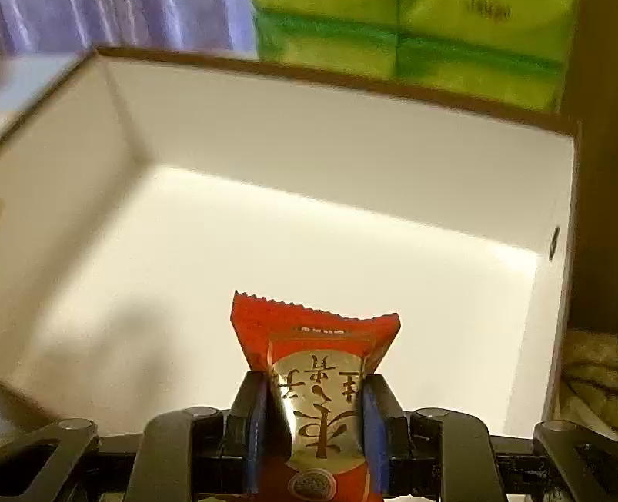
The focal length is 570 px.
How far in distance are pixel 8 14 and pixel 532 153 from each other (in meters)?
1.644

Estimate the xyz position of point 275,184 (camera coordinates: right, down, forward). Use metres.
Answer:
(-0.025, -0.049, 0.426)

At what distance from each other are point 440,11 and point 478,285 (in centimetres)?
20.2

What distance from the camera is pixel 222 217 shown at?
421 mm

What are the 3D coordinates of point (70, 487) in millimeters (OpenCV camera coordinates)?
(-34, 33, 72)

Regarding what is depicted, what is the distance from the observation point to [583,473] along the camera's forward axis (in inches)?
2.80

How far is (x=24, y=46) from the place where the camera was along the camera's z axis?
5.000ft

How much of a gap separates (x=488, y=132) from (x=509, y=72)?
0.117 m

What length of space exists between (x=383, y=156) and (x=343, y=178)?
1.61 inches

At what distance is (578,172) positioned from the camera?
274 millimetres

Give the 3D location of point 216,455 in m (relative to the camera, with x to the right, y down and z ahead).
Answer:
(-0.016, 0.035, 0.095)

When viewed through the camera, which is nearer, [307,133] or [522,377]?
[522,377]

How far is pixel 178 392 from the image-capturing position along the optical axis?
0.332 metres

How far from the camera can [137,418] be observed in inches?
12.65

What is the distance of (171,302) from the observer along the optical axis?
37.5 cm

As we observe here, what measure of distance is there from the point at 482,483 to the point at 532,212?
1.004 feet

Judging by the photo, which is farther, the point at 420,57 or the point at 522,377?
the point at 420,57

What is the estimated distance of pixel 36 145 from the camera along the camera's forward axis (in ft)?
1.174

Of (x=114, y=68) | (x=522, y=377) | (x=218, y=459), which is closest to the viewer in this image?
(x=218, y=459)

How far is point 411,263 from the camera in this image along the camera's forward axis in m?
0.381

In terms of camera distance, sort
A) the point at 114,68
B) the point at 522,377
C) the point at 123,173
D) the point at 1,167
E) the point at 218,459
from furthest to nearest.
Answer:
the point at 123,173 > the point at 114,68 > the point at 1,167 > the point at 522,377 > the point at 218,459

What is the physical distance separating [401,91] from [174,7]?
1.248 metres

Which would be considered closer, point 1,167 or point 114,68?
point 1,167
